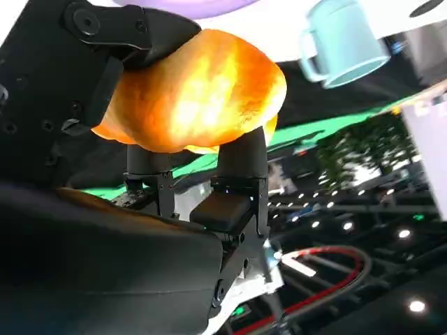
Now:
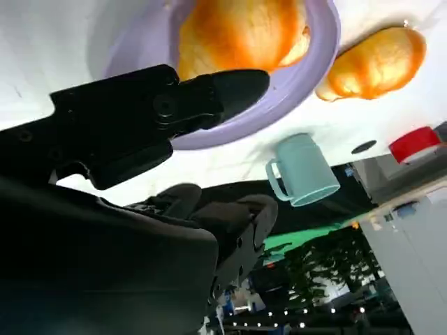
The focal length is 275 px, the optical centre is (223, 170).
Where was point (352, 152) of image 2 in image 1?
[410, 15]
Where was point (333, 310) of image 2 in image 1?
[361, 192]
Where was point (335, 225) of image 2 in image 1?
[374, 110]
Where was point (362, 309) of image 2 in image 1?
[390, 190]
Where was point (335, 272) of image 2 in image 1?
[368, 158]
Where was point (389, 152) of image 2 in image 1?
out of view
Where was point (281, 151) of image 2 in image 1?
[316, 16]
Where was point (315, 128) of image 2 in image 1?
out of view
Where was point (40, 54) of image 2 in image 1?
out of view
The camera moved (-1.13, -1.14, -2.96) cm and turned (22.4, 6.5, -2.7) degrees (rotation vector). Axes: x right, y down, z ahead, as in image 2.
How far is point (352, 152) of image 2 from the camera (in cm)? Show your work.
Match in image 1: (410, 15)
Lens distortion: small
Corrected for the turn = (410, 15) rotated by (-22.4, -6.5, 2.7) degrees = (353, 148)
Parallax in y = 148 - 152 = -4 px, too small to triangulate
Estimated depth ≈ 60.0 cm
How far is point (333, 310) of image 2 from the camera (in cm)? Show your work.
Match in image 1: (361, 192)
Lens distortion: small
Corrected for the turn = (361, 192) rotated by (-22.4, -6.5, 2.7) degrees = (333, 312)
Parallax in y = 312 - 310 = 2 px, too small to triangulate
Estimated depth ≈ 443.6 cm
